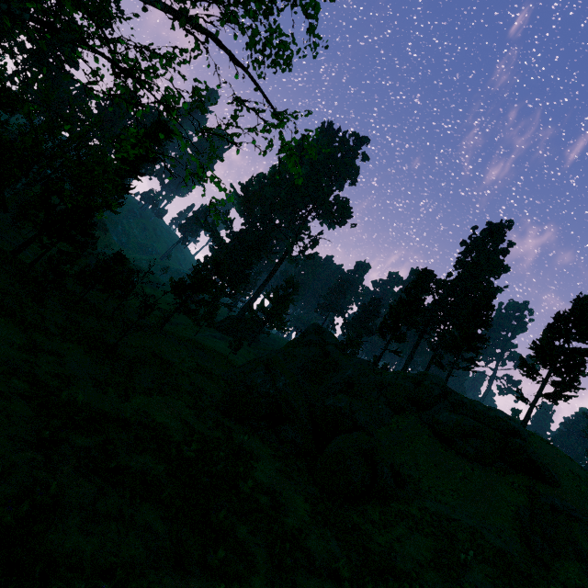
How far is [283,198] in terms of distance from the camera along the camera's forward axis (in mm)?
68875

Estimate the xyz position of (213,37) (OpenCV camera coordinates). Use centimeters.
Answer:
(-234, -749, 857)

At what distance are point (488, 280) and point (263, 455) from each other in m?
54.2

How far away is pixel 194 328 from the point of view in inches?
2211

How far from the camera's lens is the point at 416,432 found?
24938mm

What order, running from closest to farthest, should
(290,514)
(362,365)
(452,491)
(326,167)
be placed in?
(290,514)
(452,491)
(362,365)
(326,167)

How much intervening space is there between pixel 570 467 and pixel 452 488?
391 inches

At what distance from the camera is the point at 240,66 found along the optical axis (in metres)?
9.23

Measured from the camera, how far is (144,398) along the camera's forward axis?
15.1m

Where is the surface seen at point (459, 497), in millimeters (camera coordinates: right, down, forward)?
(10788, 13238, 19125)

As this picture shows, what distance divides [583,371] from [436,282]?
3311cm

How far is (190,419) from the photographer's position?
1501 cm

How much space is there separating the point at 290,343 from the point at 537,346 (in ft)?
87.3

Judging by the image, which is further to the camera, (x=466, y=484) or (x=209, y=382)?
(x=209, y=382)

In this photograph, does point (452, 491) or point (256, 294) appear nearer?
point (452, 491)

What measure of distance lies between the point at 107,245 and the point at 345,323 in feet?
211

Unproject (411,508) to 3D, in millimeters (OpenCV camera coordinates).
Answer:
(6462, 11835, 16219)

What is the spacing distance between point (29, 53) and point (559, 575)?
352 ft

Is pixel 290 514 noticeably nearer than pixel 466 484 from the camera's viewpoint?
Yes

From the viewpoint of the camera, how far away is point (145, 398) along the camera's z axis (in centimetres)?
1509

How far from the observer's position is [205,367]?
29922 mm

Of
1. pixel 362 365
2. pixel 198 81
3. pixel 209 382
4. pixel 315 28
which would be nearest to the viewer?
pixel 315 28

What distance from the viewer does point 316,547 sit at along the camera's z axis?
10500mm
